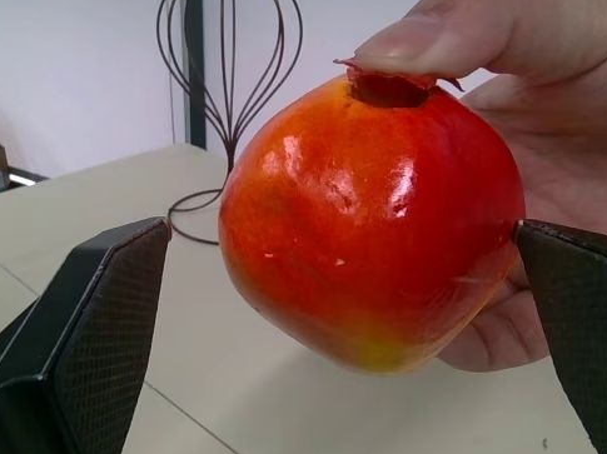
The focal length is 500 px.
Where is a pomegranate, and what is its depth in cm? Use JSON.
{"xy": [373, 238], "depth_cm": 8.7}
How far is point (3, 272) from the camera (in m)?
0.479
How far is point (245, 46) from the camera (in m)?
0.786
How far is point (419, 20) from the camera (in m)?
0.104
